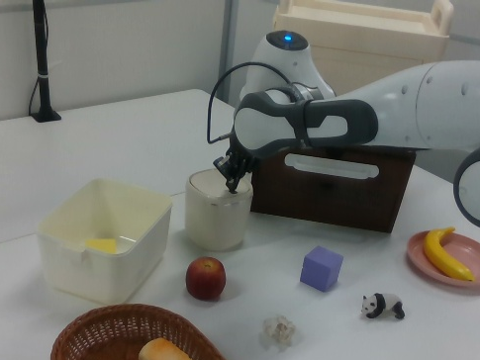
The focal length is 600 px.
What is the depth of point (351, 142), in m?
0.809
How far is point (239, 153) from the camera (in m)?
1.135
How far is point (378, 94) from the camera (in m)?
0.779
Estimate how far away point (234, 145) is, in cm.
112.1
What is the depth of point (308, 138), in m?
0.853
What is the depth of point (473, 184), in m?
0.645
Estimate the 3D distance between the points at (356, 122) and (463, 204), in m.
0.189
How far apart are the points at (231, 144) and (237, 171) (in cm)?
6.9
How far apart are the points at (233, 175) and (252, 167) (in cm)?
4.5
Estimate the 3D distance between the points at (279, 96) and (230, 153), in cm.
23.9
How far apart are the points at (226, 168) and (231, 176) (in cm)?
3.9
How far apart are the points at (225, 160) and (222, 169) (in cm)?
1.8
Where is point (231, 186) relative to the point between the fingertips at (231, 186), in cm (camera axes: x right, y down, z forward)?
-0.1, 0.1, -1.6
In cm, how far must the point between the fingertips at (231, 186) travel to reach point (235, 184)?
2.3
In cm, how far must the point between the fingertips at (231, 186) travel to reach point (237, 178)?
4.6
